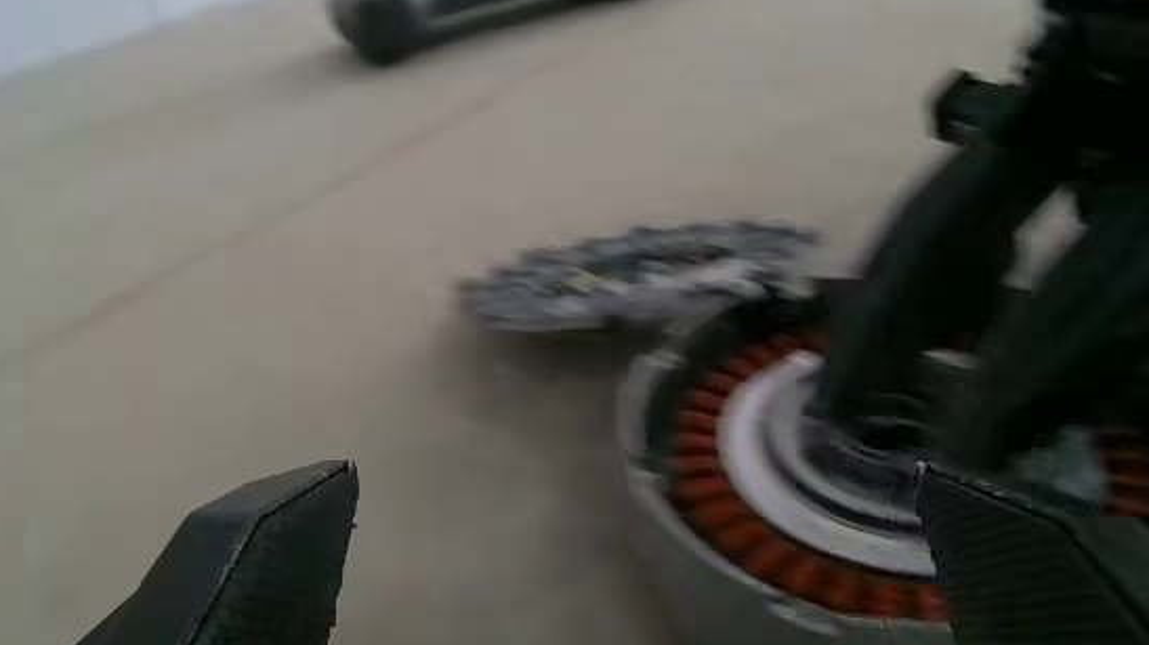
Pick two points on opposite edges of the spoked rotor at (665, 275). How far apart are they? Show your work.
Physical span ≈ 8.6 cm
Opposite edges: (459, 290), (792, 267)
Apparent span = √((792 - 459)² + (290 - 267)²) = 334 px
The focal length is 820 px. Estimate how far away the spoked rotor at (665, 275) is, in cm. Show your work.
Depth = focal length × physical span / apparent span = 820 × 8.6 / 334 = 21.1 cm
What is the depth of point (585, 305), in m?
0.196
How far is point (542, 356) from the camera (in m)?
0.206
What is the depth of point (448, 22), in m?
0.467
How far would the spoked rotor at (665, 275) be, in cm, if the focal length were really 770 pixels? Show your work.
Depth = focal length × physical span / apparent span = 770 × 8.6 / 334 = 19.8 cm
